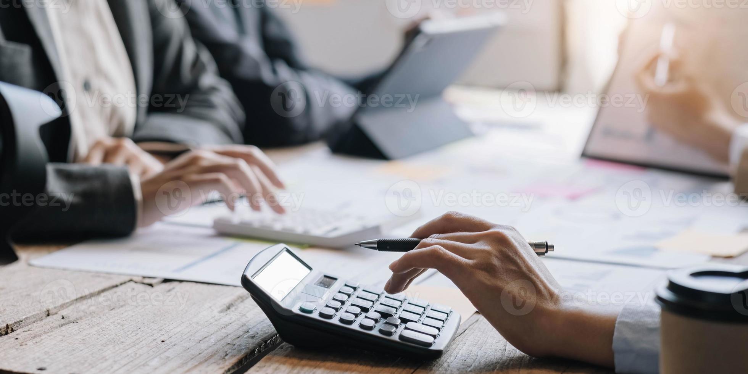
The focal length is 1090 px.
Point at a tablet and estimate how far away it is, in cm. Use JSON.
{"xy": [422, 90], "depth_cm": 138.0}
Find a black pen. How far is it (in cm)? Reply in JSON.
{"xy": [414, 242], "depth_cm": 74.3}
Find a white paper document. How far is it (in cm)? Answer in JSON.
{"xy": [203, 257], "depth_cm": 86.7}
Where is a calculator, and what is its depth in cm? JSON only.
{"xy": [343, 310], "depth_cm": 70.2}
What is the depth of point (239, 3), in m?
1.505
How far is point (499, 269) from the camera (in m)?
0.701
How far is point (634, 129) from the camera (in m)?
1.259
